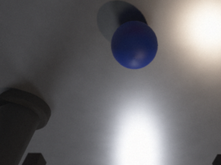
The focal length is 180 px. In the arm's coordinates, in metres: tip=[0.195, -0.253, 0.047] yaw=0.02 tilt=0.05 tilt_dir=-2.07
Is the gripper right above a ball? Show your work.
Ball: at (134, 45)
Spot straight below the gripper: (133, 61)
Offset right in the image: about 0.000 m
Offset up in the image: about 0.017 m
Image right, in the arm's axes = (cos(yaw), sin(yaw)) = (cos(0.02), sin(0.02)) = (1.000, 0.020)
Image up, in the arm's axes = (-sin(yaw), cos(yaw)) = (-0.020, 1.000)
Move = offset right * image right + offset up * image up = 0.000 * (1.000, 0.020) + 0.017 * (-0.020, 1.000) = (0.000, 0.017) m
New position = tip + move = (0.195, -0.253) + (0.000, 0.017) = (0.195, -0.236) m
Length of the move = sqrt(0.000^2 + 0.017^2) = 0.017 m
Lined up (within 0.02 m)? 0.017 < 0.02, so yes
